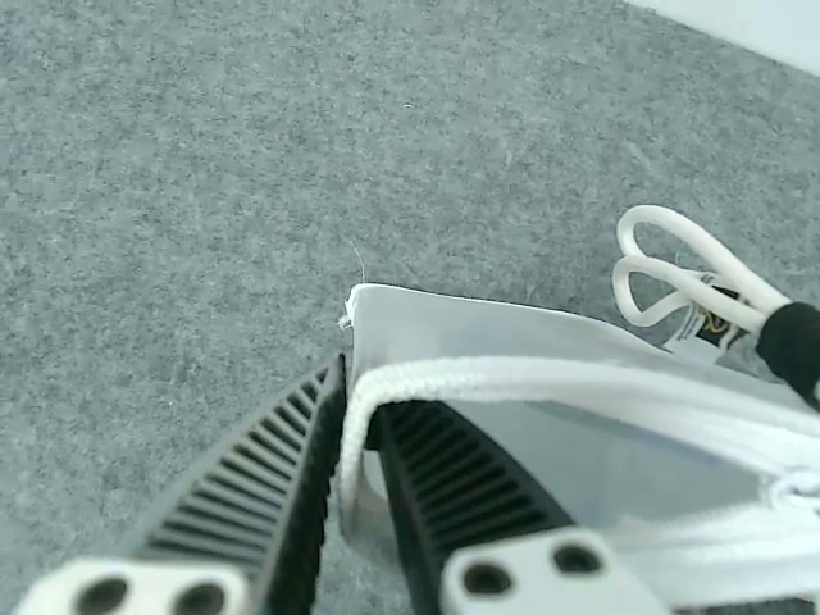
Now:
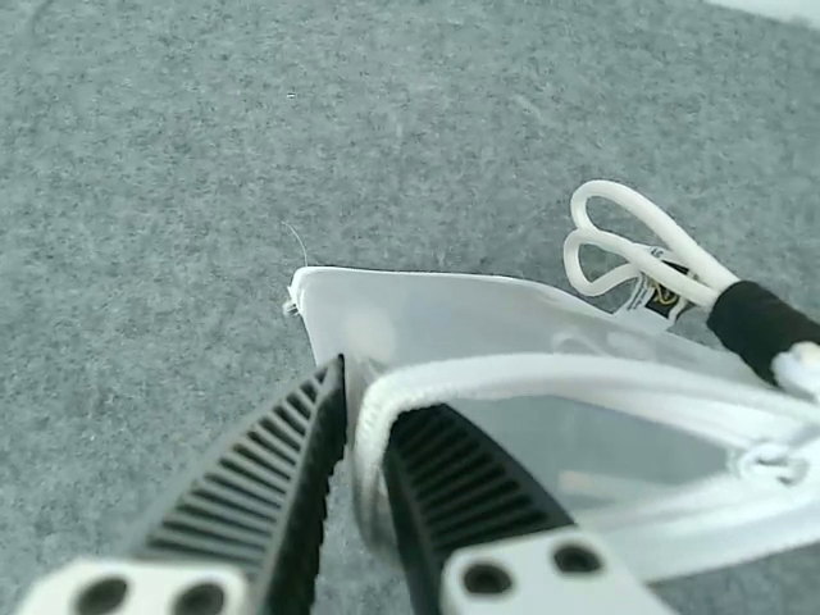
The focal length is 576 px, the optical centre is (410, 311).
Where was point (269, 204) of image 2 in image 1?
[372, 207]
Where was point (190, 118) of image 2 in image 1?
[309, 111]
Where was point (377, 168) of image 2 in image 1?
[481, 190]
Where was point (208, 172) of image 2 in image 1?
[318, 166]
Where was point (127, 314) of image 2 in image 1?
[221, 289]
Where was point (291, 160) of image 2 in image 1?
[399, 168]
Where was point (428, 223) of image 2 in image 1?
[523, 253]
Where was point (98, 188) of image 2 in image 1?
[212, 163]
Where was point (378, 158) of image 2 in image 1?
[483, 180]
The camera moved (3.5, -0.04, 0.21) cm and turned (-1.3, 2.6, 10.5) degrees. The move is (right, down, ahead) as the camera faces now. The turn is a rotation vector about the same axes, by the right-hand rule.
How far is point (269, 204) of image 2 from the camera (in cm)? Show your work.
Same point in image 1: (372, 207)
Lens distortion: small
Corrected for the turn = (372, 207) rotated by (1.3, -2.6, -10.5) degrees = (326, 204)
Disparity in x = 326 - 269 = 57 px
Pixels from centre = 326 - 410 = -84 px
Depth = (focal length × move right - pixels from centre × move ahead) / disparity = (576 × 3.5 - (-84) × 0.21) / 57 = (2016 - (-17.64)) / 57 = 2033.64 / 57 = 35.7 cm
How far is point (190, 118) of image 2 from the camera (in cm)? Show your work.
Same point in image 1: (309, 111)
Lens distortion: small
Corrected for the turn = (309, 111) rotated by (1.3, -2.6, -10.5) degrees = (244, 119)
Disparity in x = 244 - 190 = 54 px
Pixels from centre = 244 - 410 = -166 px
Depth = (focal length × move right - pixels from centre × move ahead) / disparity = (576 × 3.5 - (-166) × 0.21) / 54 = (2016 - (-34.86)) / 54 = 2050.86 / 54 = 38.0 cm
